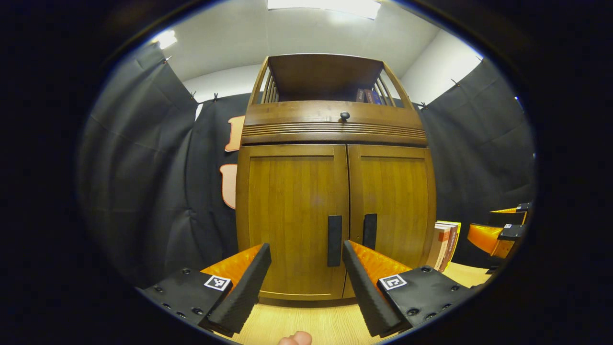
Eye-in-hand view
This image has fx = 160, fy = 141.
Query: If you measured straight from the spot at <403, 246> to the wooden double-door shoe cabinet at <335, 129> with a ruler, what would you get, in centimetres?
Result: 40.2 cm.
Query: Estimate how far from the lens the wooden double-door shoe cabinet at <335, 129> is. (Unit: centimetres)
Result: 37.0 cm.
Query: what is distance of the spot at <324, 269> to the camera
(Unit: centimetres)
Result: 31.9 cm.
